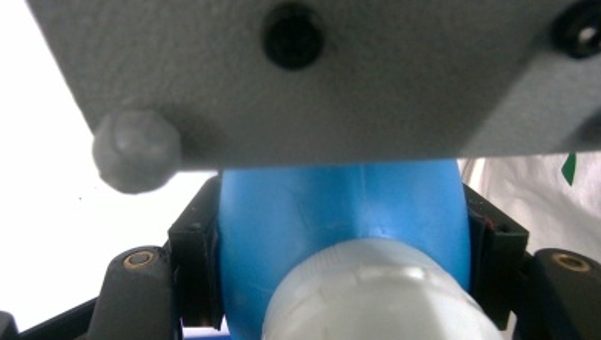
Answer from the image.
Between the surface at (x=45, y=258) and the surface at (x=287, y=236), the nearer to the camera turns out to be the surface at (x=287, y=236).
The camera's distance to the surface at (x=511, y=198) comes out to 37.5 centimeters.
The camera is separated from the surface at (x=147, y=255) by 7.1 centimeters.
